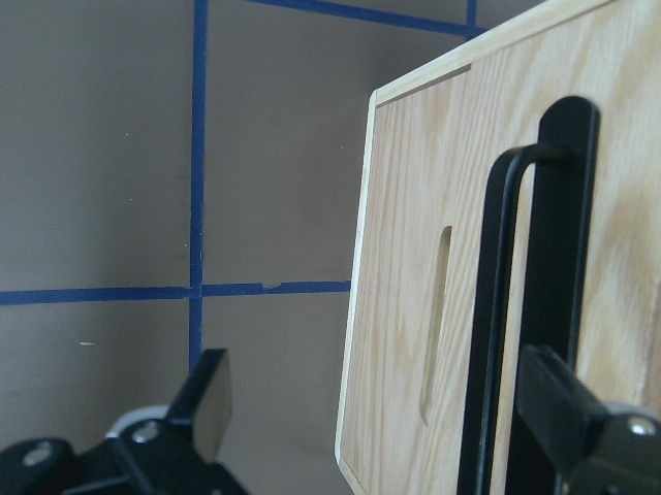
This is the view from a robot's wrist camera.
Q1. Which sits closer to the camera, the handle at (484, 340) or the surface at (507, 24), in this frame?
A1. It's the handle at (484, 340).

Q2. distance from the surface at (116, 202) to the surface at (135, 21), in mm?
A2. The distance is about 135 millimetres.

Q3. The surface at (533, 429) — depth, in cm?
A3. The depth is 13.4 centimetres.

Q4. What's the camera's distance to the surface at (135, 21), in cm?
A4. It's 35.6 centimetres away.

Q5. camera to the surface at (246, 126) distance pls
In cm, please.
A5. Depth: 38.9 centimetres.

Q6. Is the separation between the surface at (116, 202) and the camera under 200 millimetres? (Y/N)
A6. N

